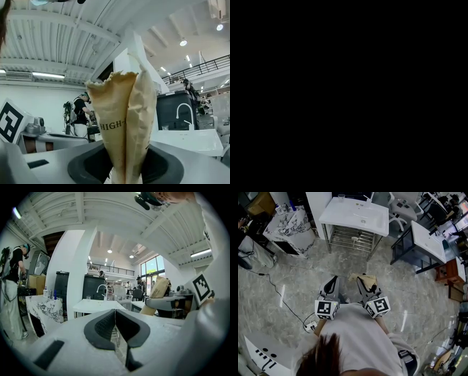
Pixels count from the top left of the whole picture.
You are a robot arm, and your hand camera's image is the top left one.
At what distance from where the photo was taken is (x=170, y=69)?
5.234m

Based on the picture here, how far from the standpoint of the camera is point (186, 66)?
425.1 cm

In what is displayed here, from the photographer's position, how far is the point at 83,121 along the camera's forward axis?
1506 millimetres

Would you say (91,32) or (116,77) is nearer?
(116,77)

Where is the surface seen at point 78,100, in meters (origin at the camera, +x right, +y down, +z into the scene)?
(-0.738, 0.162, 1.570)

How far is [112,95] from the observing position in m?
0.070

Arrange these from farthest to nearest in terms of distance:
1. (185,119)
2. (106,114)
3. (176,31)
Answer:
(176,31), (185,119), (106,114)

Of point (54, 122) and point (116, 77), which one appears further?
point (54, 122)

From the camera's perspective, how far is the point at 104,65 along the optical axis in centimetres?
260.6

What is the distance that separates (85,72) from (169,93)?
117.64 inches

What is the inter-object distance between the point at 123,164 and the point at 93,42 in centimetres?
243.4

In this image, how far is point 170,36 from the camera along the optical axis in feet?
12.956

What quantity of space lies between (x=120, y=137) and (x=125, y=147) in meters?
0.015

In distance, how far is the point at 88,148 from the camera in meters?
0.070

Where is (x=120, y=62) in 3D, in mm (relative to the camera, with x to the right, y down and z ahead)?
(152, -783, 2092)

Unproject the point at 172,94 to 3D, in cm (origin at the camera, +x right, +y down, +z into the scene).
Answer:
(79.9, 2.4, 94.6)

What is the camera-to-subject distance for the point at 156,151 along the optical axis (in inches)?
2.32

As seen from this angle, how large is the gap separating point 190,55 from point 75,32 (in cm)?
667.6

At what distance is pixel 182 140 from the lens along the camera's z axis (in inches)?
22.06

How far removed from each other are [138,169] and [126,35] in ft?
6.374

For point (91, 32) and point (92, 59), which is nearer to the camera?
point (91, 32)

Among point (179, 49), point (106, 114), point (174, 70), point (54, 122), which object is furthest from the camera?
point (174, 70)

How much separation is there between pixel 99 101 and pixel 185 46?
7.035m
